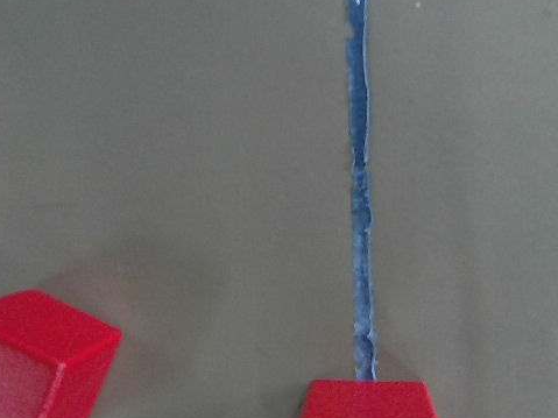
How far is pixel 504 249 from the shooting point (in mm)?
223

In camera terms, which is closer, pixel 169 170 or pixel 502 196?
pixel 502 196

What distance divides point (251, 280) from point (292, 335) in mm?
31

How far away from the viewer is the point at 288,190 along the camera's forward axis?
236mm

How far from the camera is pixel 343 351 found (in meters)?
0.234

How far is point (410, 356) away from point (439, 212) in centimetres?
6.3

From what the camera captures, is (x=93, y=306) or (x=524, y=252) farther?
(x=93, y=306)

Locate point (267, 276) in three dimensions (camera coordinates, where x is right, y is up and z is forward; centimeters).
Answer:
(-0.5, -3.0, 23.9)

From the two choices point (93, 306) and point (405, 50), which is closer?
point (405, 50)

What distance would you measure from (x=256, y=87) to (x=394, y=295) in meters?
0.109

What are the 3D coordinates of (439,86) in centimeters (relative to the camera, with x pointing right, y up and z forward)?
(6.9, 5.2, 22.5)

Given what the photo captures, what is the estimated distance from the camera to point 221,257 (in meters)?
0.242

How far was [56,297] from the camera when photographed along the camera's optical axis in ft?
0.836

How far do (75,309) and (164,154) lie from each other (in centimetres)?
8.2

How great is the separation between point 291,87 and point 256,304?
0.097m

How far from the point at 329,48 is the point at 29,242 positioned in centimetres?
16.3

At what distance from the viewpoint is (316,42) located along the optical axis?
0.232 metres

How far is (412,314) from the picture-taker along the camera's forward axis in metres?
0.230

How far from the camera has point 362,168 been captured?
23.1 centimetres

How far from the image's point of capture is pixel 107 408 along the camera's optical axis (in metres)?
0.252

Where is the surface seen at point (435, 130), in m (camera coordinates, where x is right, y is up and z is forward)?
(0.067, 0.033, 0.226)
